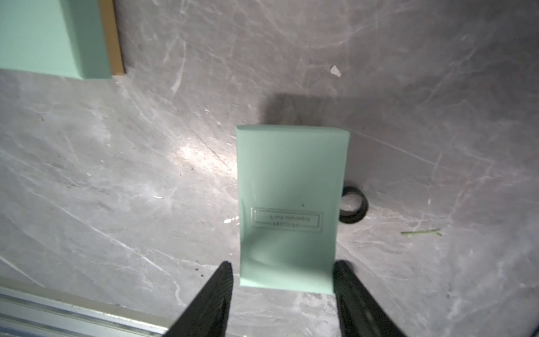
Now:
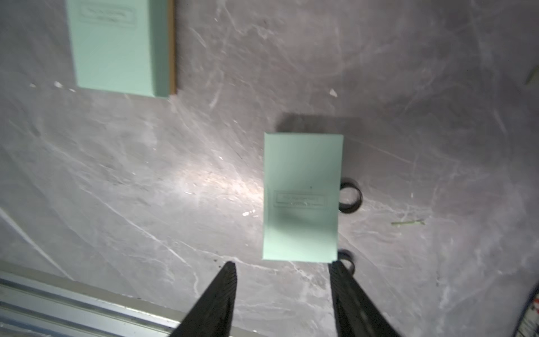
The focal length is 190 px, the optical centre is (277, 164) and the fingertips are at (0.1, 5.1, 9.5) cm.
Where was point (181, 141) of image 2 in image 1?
[141, 135]
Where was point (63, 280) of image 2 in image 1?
[32, 286]
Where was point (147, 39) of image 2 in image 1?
out of view
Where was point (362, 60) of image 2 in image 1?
[377, 23]
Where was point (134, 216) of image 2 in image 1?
[98, 222]
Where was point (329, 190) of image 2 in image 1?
[326, 207]
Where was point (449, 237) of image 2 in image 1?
[468, 248]
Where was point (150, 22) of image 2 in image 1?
out of view
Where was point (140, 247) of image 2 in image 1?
[110, 255]
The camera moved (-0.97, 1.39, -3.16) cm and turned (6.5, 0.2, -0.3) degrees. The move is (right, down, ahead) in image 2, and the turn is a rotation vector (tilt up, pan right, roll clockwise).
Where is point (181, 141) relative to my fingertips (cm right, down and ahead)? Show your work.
Match in image 1: (141, 135)
Lens distortion: small
Corrected for the turn = (141, 135) rotated by (-6.5, -0.2, 0.3) degrees = (142, 156)
Parallax in x = 142 − 181 = -39 px
Pixels from centre = 142 − 277 = -135 px
Depth = (focal length × move right − pixels from centre × move ahead) / parallax = (190 × (-0.97) − (-135) × (-3.16)) / (-39) = (-184.3 − 426.6) / (-39) = -610.9 / (-39) = 15.7 cm
Right of the camera = (x − centre x) × depth / focal length = (181 − 277) × 15.7 / 190 = -7.9 cm
Down from the camera = (y − centre y) × depth / focal length = (141 − 164) × 15.7 / 190 = -1.9 cm
From the fingertips = (right, down, depth) − fingertips = (-7.9, -1.9, 15.7) − (0.1, 5.1, 9.5) = (-8.0, -7.0, 6.2) cm
Between the fingers? no
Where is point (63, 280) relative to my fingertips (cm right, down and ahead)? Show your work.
Match in image 1: (32, 286)
Lens distortion: small
Corrected for the turn = (32, 286) rotated by (-6.5, -0.2, 0.3) degrees = (8, 318)
Parallax in x = 8 − 63 = -55 px
Pixels from centre = 8 − 277 = -269 px
Depth = (focal length × move right − pixels from centre × move ahead) / parallax = (190 × (-0.97) − (-269) × (-3.16)) / (-55) = (-184.3 − 850.04) / (-55) = -1034.34 / (-55) = 18.8 cm
Right of the camera ≈ -21.2 cm
Down from the camera ≈ 10.7 cm
From the fingertips = (right, down, depth) − fingertips = (-21.2, 10.7, 18.8) − (0.1, 5.1, 9.5) = (-21.3, 5.6, 9.3) cm
Between the fingers? no
